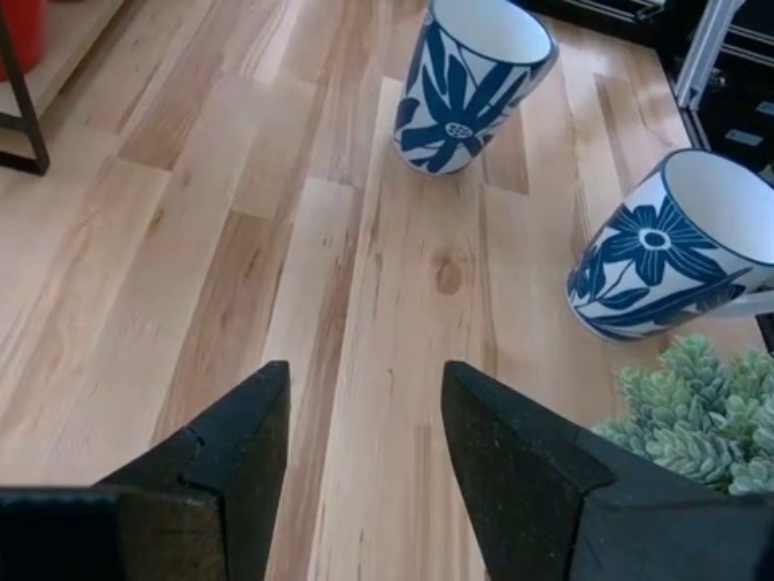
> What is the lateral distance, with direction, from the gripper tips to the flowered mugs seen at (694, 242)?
181 mm to the right, more or less.
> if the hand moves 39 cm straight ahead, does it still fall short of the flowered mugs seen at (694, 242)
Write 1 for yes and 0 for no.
0
